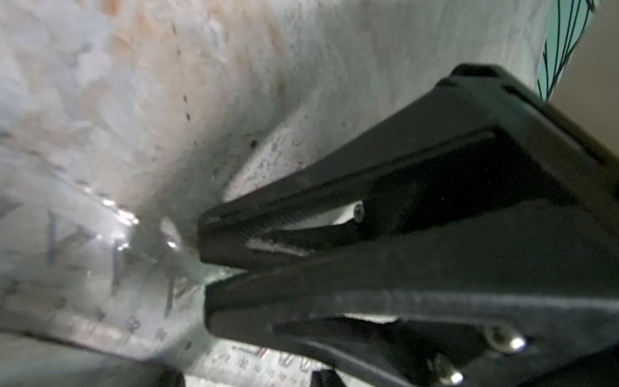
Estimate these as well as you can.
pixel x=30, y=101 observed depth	0.052 metres
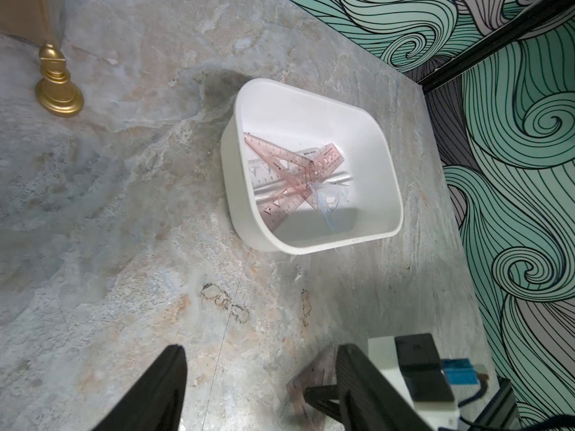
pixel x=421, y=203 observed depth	0.548 metres
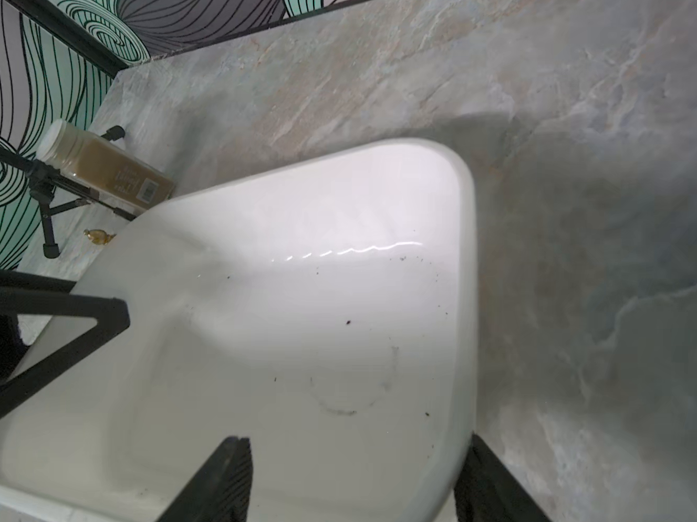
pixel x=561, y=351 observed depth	0.159 metres
